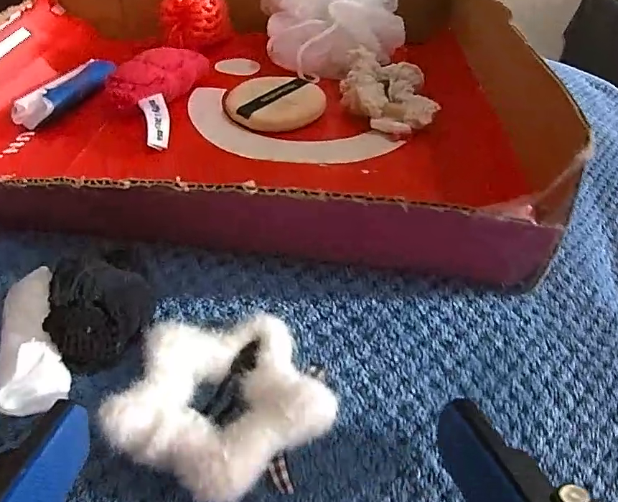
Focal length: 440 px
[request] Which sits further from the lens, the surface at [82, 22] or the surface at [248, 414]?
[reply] The surface at [82, 22].
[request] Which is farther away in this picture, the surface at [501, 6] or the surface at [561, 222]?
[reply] The surface at [501, 6].
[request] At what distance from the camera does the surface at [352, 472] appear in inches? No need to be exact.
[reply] Approx. 4 in.
